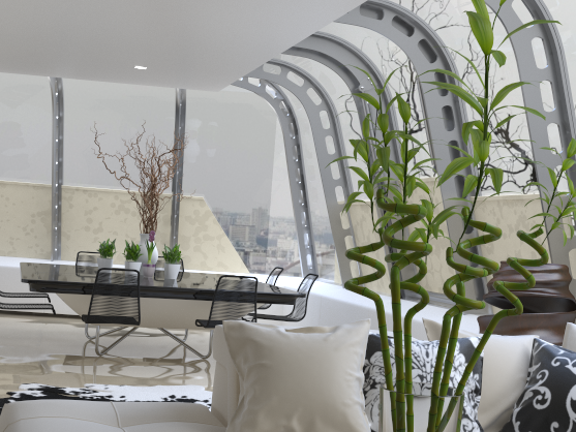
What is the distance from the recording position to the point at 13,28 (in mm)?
8190

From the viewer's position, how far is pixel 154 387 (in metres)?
7.27

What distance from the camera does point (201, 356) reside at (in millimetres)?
9127

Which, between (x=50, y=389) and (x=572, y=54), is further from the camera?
(x=50, y=389)

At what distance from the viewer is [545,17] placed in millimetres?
6166

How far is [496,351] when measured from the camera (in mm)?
3901

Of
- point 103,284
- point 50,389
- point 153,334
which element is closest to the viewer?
point 50,389

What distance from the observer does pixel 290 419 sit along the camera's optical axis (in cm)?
341

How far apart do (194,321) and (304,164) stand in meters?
3.95

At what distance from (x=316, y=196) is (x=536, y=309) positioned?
6.39 metres

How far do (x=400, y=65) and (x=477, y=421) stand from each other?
5.39 m

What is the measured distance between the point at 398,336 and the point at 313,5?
4725 millimetres

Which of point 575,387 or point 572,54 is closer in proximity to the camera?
point 575,387

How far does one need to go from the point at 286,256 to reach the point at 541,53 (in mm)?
6690

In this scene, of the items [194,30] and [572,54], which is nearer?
[572,54]

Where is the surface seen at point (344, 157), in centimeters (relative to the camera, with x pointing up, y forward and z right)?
(15, 232, 14)

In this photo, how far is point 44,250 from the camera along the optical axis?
12.5 meters

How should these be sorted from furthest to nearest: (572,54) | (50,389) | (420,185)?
(50,389) > (572,54) > (420,185)

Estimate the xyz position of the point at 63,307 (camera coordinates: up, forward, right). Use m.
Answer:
(-1.19, 12.03, -2.90)

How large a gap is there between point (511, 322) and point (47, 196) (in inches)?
329

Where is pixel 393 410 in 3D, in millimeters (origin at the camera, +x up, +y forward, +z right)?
(-447, 2080, 242)

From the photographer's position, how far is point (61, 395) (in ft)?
21.9

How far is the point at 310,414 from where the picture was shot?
135 inches
